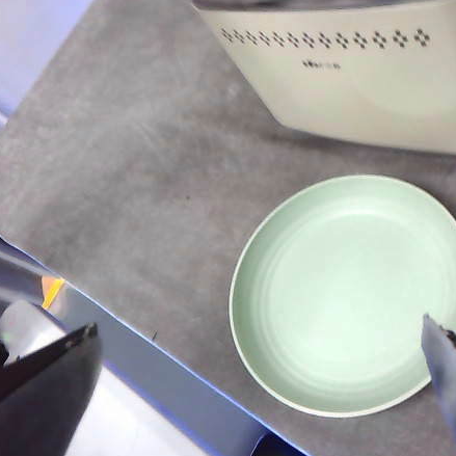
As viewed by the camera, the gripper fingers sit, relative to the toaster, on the left.
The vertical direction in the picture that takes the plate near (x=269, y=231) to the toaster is up.
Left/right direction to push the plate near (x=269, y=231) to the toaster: right.
